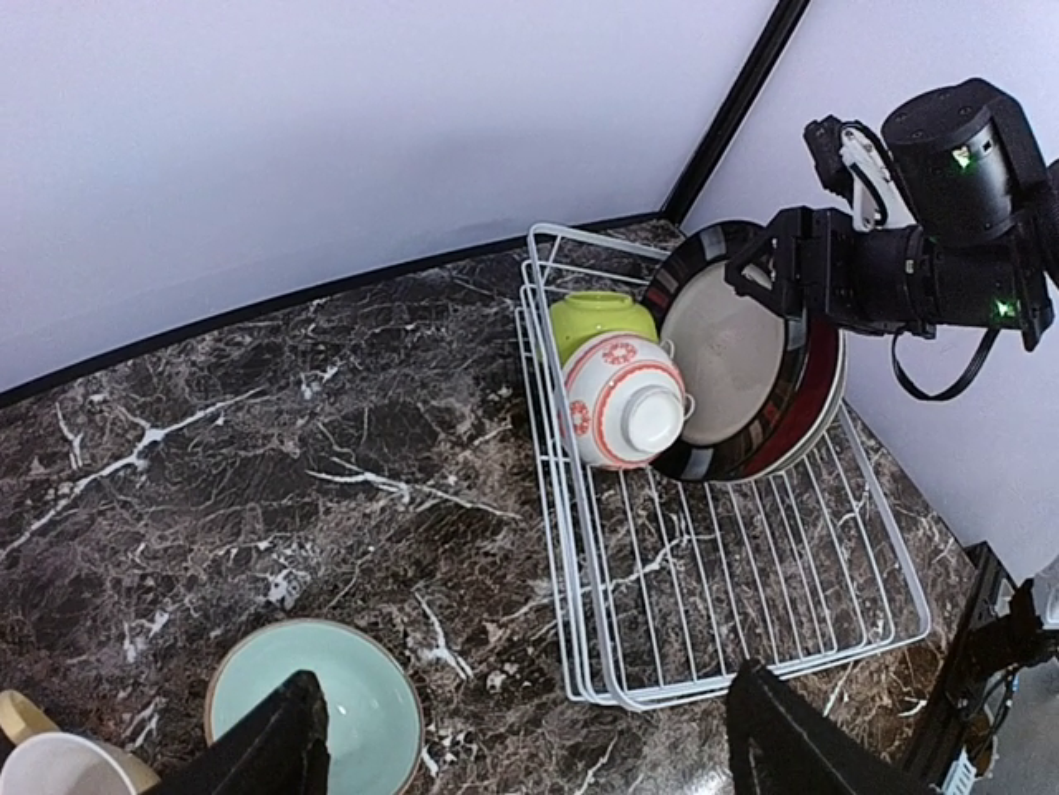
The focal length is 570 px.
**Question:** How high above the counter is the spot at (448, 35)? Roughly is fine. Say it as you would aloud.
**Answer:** twenty-four centimetres

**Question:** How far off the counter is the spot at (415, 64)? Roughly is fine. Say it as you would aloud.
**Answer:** twenty-two centimetres

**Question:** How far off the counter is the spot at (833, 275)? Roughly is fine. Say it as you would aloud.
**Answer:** twenty-seven centimetres

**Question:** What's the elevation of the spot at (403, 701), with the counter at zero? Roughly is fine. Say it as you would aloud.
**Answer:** six centimetres

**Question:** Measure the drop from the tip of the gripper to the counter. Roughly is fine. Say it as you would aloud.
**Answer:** twenty-nine centimetres

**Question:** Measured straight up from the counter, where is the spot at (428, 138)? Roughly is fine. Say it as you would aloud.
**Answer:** fourteen centimetres

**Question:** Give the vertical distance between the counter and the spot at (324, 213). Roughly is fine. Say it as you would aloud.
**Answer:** seven centimetres

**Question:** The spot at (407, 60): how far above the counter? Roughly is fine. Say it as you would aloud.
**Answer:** twenty-two centimetres

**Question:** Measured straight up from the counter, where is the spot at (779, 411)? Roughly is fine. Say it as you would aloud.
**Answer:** sixteen centimetres

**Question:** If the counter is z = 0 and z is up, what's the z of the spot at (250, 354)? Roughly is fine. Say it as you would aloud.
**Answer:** zero centimetres

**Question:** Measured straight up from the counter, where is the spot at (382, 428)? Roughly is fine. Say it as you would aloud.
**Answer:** zero centimetres

